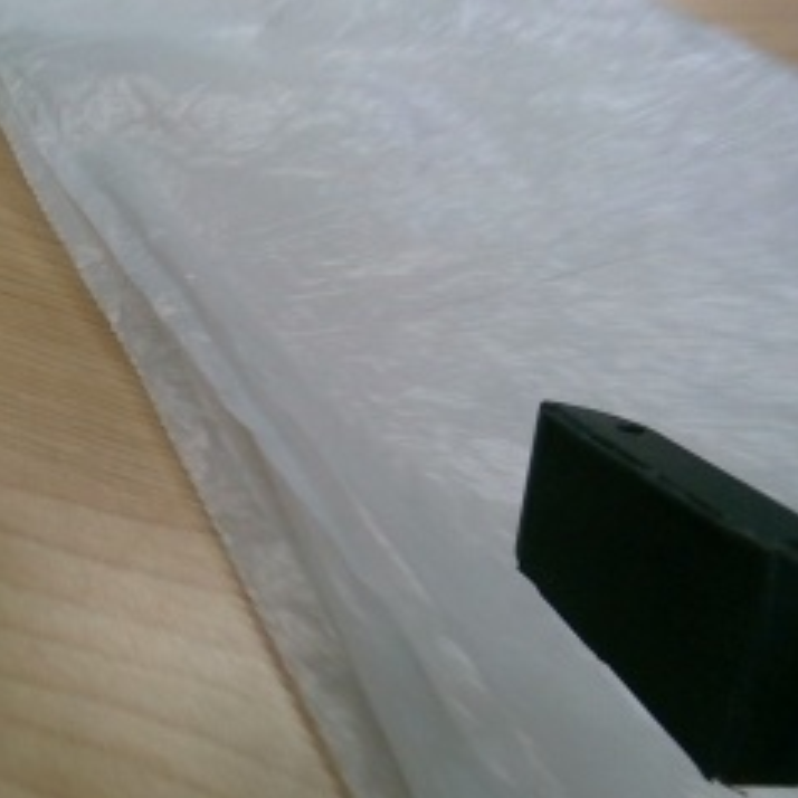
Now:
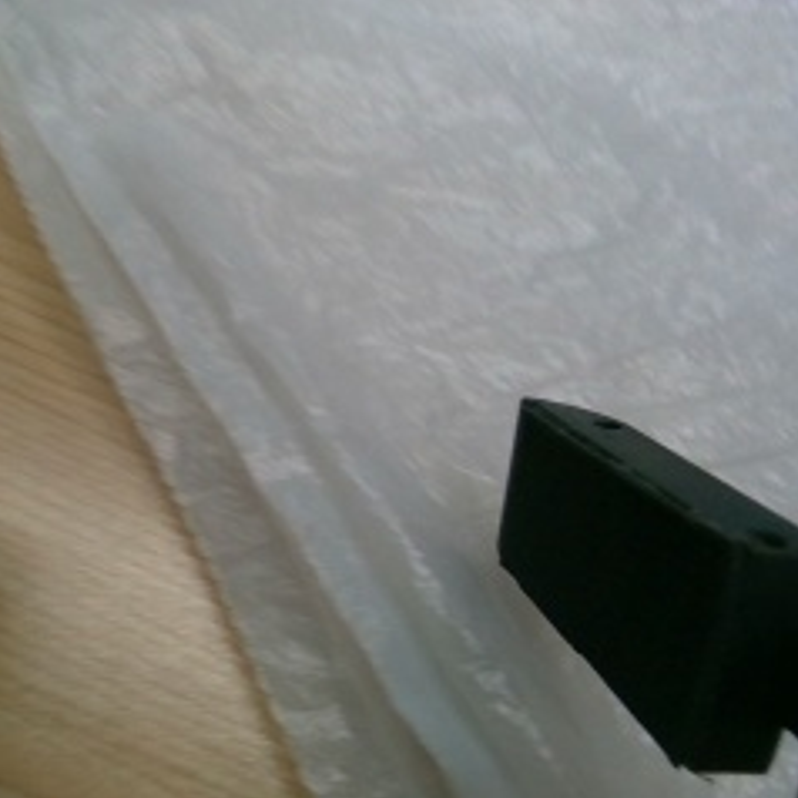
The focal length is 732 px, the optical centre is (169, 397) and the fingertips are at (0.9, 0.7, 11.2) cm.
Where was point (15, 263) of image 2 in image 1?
[31, 234]
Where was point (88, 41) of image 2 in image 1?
[71, 97]
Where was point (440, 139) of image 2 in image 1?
[297, 138]
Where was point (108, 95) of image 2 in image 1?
[84, 127]
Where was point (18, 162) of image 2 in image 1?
[28, 168]
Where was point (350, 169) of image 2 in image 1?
[237, 162]
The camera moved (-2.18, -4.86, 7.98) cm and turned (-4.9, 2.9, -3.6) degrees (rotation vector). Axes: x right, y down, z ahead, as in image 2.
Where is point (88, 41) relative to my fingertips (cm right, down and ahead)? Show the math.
In image 1: (71, 97)
Lens distortion: small
Without the rotation = (71, 97) rotated by (4.9, -2.9, 3.6) degrees = (50, 11)
Shift in x = 50 − 88 = -38 px
Pixels from centre = 50 − 169 = -119 px
Depth = (focal length × move right − pixels from centre × move ahead) ÷ shift = (732 × (-2.18) − (-119) × 7.98) ÷ (-38) = (-1595.76 − (-949.62)) ÷ (-38) = -646.14 ÷ (-38) = 17.0 cm
Right of the camera = (x − centre x) × depth ÷ focal length = (88 − 169) × 17.0 ÷ 732 = -1.9 cm
Down from the camera = (y − centre y) × depth ÷ focal length = (41 − 397) × 17.0 ÷ 732 = -8.3 cm
From the fingertips = (right, down, depth) − fingertips = (-1.9, -8.3, 17.0) − (0.9, 0.7, 11.2) = (-2.8, -9.0, 5.8) cm
If I closed now, would that point be between the fingertips? no
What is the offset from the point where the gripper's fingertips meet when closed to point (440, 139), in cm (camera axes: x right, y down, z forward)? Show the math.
In image 1: (297, 138)
Lens distortion: small
Without the rotation = (297, 138) rotated by (4.9, -2.9, 3.6) degrees = (281, 75)
Shift in x = 281 − 440 = -159 px
Pixels from centre = 281 − 169 = 112 px
Depth = (focal length × move right − pixels from centre × move ahead) ÷ shift = (732 × (-2.18) − 112 × 7.98) ÷ (-159) = (-1595.76 − 893.76) ÷ (-159) = -2489.52 ÷ (-159) = 15.7 cm
Right of the camera = (x − centre x) × depth ÷ focal length = (440 − 169) × 15.7 ÷ 732 = 5.8 cm
Down from the camera = (y − centre y) × depth ÷ focal length = (139 − 397) × 15.7 ÷ 732 = -5.5 cm
From the fingertips = (right, down, depth) − fingertips = (5.8, -5.5, 15.7) − (0.9, 0.7, 11.2) = (4.9, -6.2, 4.5) cm
If I closed now, would that point be between the fingertips? no
